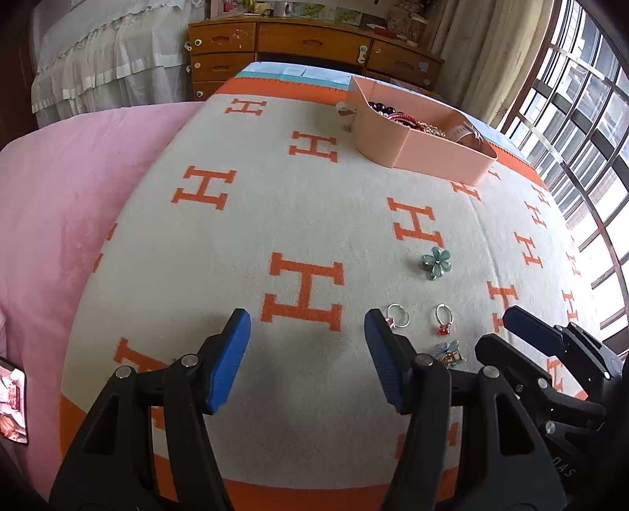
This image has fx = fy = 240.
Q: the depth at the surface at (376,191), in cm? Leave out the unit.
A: 19.9
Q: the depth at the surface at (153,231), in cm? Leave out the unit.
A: 15.0
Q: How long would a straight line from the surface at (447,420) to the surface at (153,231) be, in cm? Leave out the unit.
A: 19.3
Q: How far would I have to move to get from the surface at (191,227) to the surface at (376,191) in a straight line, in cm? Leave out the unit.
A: 15.1
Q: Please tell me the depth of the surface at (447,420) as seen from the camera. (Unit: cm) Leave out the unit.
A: 4.6
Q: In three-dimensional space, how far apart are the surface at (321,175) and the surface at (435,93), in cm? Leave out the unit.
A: 100.8
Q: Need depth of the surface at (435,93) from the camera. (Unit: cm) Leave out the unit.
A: 79.2
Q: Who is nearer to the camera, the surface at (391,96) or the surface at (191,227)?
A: surface at (191,227)
